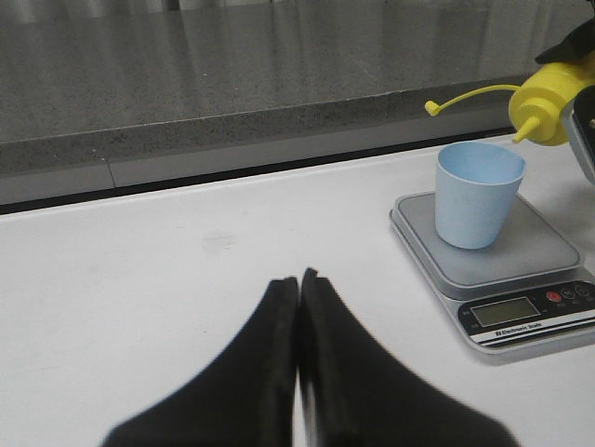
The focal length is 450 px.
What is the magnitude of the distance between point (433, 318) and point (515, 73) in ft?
1.366

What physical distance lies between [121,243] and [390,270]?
12.03 inches

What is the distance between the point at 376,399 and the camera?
0.066m

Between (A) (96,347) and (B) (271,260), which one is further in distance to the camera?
(B) (271,260)

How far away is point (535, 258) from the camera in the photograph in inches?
16.94

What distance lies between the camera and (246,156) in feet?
2.063

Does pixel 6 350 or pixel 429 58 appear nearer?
pixel 6 350

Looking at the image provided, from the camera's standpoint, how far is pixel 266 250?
51.0 centimetres

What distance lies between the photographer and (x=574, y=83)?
0.378 m

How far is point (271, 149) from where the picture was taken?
631mm

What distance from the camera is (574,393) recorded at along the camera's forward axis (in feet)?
1.164

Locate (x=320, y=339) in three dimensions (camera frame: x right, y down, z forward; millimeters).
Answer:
(4, 26, 87)

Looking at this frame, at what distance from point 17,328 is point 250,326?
0.432 m

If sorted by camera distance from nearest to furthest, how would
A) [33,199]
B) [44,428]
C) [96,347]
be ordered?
[44,428]
[96,347]
[33,199]

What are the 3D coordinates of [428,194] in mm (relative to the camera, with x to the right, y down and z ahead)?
(148, -10, 521)

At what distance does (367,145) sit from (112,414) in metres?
0.467

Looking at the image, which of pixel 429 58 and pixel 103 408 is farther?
pixel 429 58

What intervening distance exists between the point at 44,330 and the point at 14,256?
5.22 inches

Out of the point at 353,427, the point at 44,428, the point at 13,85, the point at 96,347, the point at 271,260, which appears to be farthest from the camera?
the point at 13,85

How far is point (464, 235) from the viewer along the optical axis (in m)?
0.434

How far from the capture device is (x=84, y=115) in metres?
0.590

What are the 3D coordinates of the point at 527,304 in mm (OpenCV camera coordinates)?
(203, 89, 407)

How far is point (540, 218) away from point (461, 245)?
0.103 m
